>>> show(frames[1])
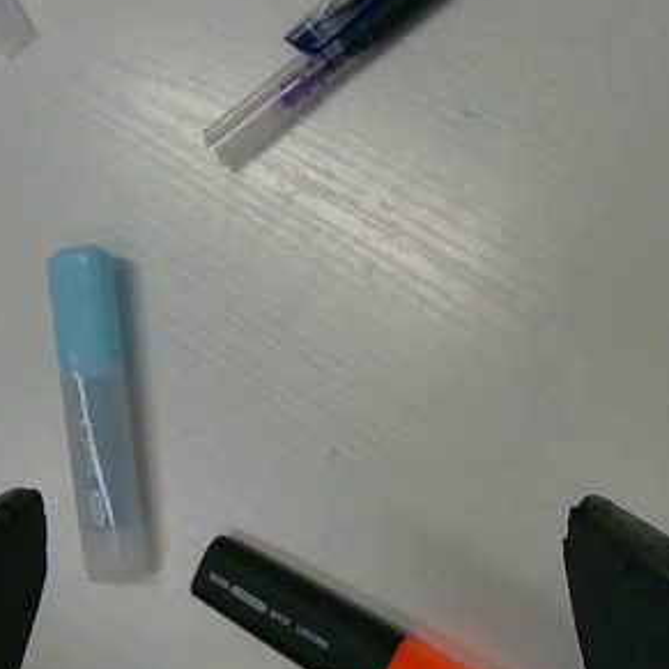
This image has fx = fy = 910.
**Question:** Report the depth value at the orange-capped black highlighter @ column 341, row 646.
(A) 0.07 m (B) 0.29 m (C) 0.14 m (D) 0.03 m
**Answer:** B

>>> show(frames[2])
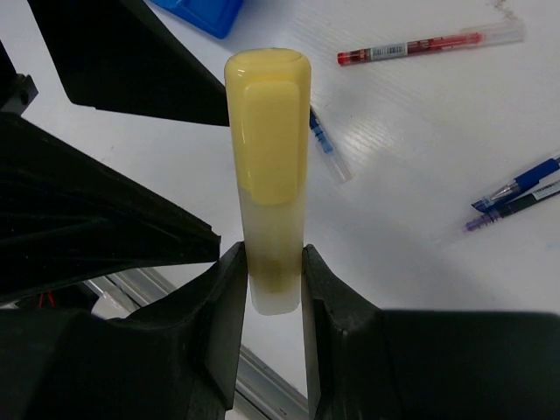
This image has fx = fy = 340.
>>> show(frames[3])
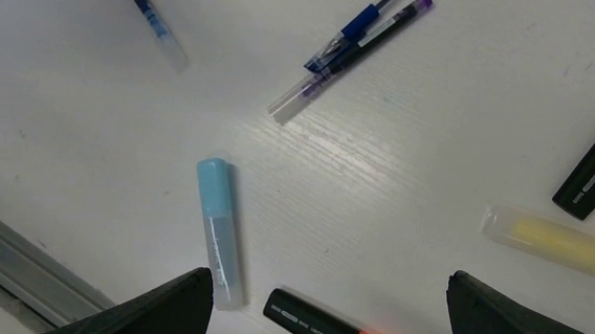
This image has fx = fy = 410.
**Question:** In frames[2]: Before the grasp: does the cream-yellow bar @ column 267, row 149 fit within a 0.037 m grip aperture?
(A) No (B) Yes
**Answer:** B

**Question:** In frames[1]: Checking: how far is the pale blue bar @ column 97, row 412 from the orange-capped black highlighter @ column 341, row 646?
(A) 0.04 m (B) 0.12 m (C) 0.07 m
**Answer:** B

